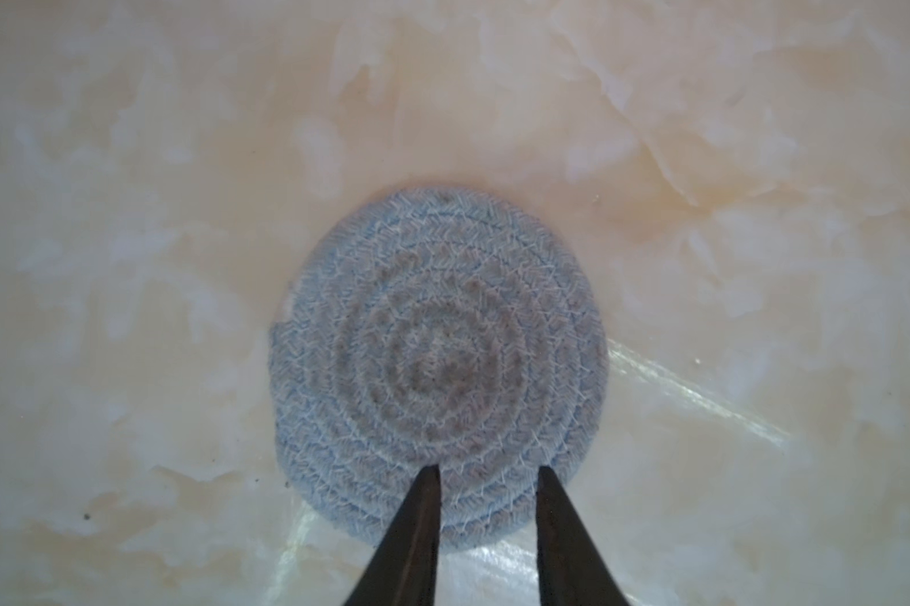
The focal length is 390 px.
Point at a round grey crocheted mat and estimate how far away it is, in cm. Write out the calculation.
Location: (438, 355)
Edges: (271, 345), (604, 391)
Apparent size = sqrt((604 - 271)^2 + (391 - 345)^2) = 336 px
Physical size: about 10.6 cm
Depth = focal length * physical size / apparent size = 390 * 10.6 / 336 = 12.3 cm
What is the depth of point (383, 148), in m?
0.122
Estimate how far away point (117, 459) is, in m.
0.124
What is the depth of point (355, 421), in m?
0.121
